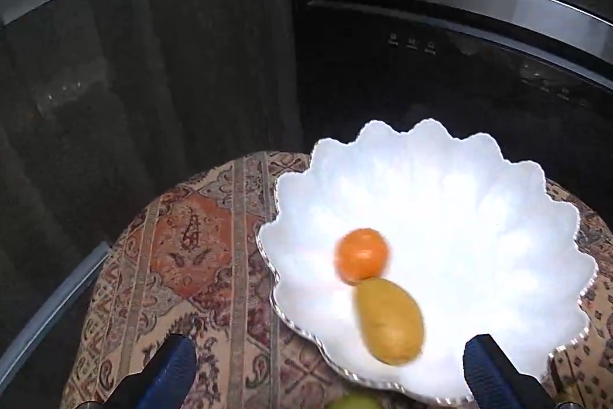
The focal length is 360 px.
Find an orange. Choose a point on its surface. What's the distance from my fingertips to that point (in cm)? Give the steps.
Where the fingertips would meet: pixel (328, 332), depth ≈ 13.1 cm
Orange: pixel (361, 254), depth ≈ 29.2 cm
Forward = object depth - fingertip depth = 29.2 - 13.1 = 16.1 cm
Right of the fingertips ≈ 2.7 cm
Down from the fingertips ≈ -2.2 cm
Total distance = √(forward² + right² + down²) = √(16.1² + 2.7² + (-2.2)²) = 16.5 cm
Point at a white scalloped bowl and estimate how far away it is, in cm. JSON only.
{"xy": [485, 251], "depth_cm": 32.8}
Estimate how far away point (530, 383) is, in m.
0.08
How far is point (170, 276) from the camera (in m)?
0.33
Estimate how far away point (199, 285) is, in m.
0.32
